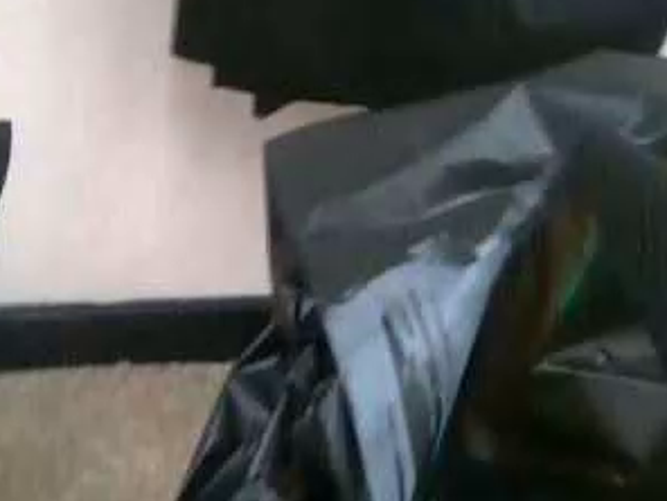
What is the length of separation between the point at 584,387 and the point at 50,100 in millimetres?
383

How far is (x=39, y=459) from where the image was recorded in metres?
0.55

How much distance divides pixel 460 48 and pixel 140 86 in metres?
0.22

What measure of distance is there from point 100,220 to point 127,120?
6.9 cm

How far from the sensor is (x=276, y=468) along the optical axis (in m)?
0.22

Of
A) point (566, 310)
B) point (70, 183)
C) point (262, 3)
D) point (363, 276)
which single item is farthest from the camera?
point (70, 183)

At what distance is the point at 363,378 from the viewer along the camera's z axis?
0.642 ft

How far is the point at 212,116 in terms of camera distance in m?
0.54

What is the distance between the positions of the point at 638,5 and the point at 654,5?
0.035 ft

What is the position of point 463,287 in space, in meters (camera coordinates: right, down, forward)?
(0.034, 0.007, 0.204)

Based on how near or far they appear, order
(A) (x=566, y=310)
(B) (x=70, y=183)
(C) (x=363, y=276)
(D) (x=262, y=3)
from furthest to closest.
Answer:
(B) (x=70, y=183)
(D) (x=262, y=3)
(A) (x=566, y=310)
(C) (x=363, y=276)

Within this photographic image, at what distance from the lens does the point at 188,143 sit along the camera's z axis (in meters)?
0.54

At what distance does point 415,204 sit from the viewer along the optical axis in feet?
0.70

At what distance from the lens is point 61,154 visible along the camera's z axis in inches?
20.33

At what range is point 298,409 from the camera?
8.49 inches

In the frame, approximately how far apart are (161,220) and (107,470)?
14.9cm

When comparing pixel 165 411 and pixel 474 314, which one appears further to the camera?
pixel 165 411

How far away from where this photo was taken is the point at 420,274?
0.667 ft

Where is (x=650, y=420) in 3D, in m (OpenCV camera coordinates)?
(0.107, 0.042, 0.271)

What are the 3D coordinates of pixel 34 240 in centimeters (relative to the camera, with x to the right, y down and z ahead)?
(-23.0, -0.5, 54.3)

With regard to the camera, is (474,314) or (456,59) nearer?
(474,314)

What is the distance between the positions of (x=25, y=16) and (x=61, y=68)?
1.47 inches

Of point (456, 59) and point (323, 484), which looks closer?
point (323, 484)
